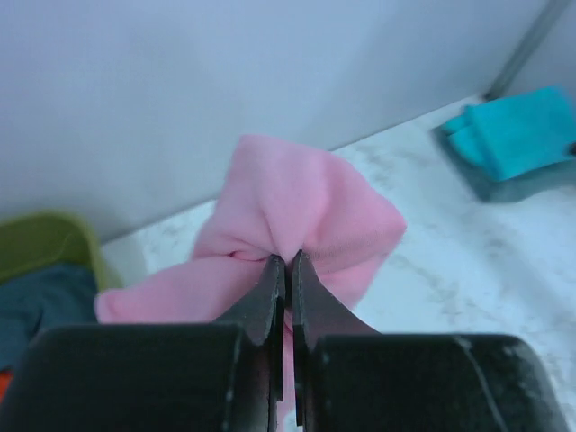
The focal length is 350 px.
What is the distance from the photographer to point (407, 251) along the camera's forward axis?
64.5cm

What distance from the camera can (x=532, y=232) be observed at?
683 mm

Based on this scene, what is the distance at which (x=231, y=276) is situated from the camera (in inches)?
5.64

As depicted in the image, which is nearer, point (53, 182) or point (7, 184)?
point (7, 184)

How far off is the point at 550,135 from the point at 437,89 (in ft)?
0.78

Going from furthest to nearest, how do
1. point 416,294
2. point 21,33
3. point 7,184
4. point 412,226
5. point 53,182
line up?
point 412,226 → point 416,294 → point 53,182 → point 7,184 → point 21,33

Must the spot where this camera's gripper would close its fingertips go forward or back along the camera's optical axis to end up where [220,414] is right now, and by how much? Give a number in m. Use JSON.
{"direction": "back", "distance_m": 0.118}

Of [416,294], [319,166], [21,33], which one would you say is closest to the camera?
[319,166]

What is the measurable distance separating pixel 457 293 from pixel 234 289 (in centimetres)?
57.3

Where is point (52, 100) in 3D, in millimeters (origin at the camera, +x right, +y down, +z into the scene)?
(-264, -128, 383)

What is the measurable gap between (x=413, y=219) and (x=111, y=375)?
69.6cm

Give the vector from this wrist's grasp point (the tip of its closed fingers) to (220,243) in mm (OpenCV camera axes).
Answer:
(-29, -7, 2)

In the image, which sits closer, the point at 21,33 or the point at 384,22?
the point at 21,33

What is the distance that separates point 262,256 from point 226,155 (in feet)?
1.58

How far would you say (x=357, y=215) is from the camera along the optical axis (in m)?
0.15

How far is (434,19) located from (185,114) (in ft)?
1.44

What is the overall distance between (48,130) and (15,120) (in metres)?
0.03

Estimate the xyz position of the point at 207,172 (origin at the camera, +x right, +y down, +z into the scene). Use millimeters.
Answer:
(-149, -78, 612)

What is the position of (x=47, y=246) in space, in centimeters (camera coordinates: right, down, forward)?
(-35.8, 4.2, 50.9)

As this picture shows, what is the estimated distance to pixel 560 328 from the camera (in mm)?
591

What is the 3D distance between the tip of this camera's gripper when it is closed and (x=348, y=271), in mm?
29

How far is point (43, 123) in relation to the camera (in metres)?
0.40

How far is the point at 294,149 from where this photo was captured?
6.48 inches

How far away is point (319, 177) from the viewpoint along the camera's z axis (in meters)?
0.16

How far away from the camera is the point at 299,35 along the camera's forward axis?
477 millimetres

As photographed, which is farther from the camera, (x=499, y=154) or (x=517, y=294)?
(x=499, y=154)

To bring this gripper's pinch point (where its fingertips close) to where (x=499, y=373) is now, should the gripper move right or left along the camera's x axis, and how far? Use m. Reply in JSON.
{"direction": "right", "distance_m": 0.020}
